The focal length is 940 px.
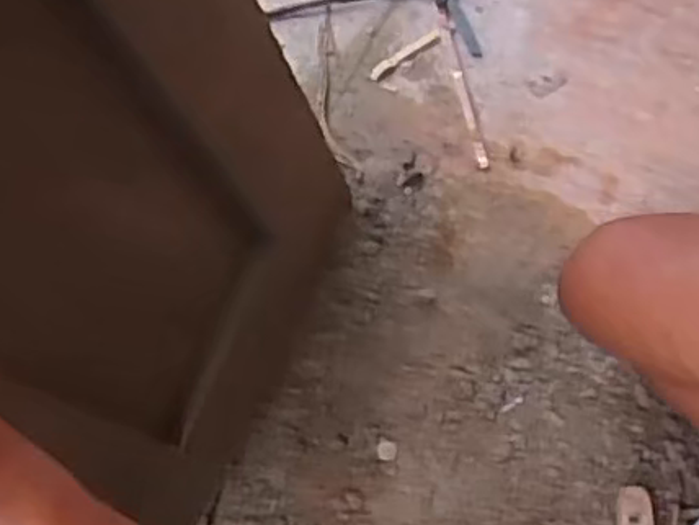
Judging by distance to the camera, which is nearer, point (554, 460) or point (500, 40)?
point (554, 460)

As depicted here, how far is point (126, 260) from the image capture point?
23.62 inches

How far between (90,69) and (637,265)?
0.355 meters

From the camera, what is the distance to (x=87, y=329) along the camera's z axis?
583 mm

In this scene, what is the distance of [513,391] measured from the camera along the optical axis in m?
0.774

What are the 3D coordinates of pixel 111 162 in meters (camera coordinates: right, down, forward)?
(-0.131, -0.057, 0.556)

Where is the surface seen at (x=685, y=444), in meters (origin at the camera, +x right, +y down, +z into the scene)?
(0.258, 0.140, 0.701)

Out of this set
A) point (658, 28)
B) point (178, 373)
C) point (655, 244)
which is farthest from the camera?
point (658, 28)

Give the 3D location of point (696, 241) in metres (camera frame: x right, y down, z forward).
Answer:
(0.236, -0.014, 0.615)

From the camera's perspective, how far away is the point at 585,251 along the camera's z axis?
2.120ft

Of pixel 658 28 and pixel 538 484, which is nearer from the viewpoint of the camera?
pixel 538 484

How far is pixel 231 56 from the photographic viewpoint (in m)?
0.602

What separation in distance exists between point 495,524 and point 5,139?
43.8 centimetres

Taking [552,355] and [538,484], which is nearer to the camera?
[538,484]

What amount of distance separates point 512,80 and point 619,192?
0.156 meters

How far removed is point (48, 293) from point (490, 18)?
56.1 cm

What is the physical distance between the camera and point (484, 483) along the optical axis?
0.734 meters

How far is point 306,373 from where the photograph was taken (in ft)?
2.733

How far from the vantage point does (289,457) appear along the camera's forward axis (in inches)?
31.71

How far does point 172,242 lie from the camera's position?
636 millimetres

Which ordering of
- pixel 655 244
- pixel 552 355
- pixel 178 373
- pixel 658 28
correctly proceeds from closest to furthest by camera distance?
1. pixel 655 244
2. pixel 178 373
3. pixel 552 355
4. pixel 658 28

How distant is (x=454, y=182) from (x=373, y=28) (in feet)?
0.640

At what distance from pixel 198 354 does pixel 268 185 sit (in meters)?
0.132
